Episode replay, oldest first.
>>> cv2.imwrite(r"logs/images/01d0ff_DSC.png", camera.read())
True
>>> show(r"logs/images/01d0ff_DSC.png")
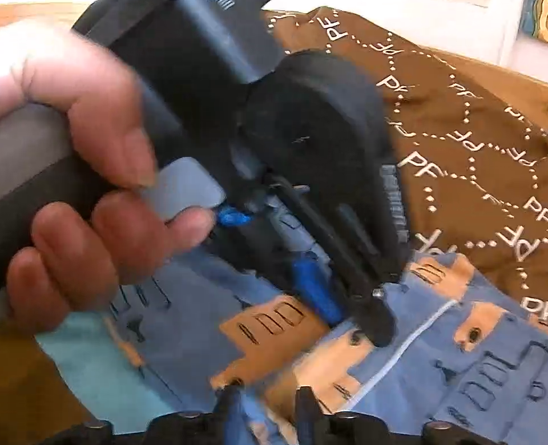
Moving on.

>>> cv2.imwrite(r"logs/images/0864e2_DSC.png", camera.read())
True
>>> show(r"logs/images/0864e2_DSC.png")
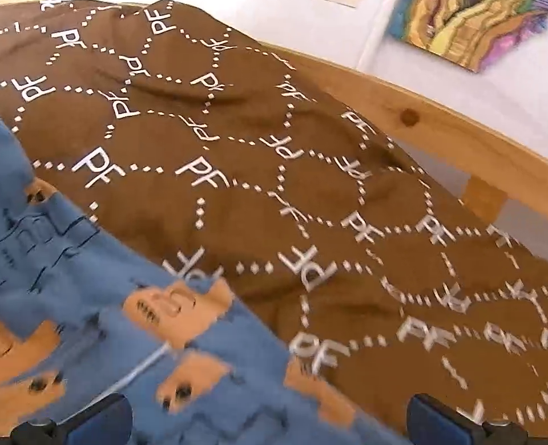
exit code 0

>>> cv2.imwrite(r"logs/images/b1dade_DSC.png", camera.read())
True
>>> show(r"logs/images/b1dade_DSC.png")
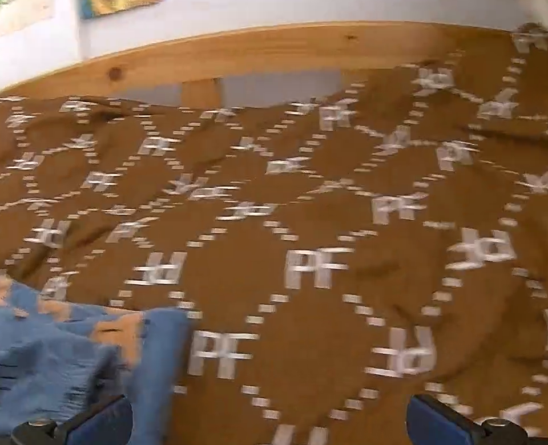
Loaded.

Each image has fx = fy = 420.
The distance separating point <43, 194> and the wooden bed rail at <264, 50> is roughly 29 cm.
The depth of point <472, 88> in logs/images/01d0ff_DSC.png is 44 cm.
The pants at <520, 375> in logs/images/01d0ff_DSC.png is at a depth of 19 cm.
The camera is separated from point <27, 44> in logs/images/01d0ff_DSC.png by 10 cm.
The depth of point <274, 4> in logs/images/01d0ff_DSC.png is 78 cm.
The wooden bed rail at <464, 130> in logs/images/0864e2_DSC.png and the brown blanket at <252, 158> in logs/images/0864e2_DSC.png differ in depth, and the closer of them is the brown blanket.
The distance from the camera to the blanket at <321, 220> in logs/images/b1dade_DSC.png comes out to 28 cm.
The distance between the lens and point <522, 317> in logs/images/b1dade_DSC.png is 18 cm.
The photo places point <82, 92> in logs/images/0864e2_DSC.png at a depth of 31 cm.
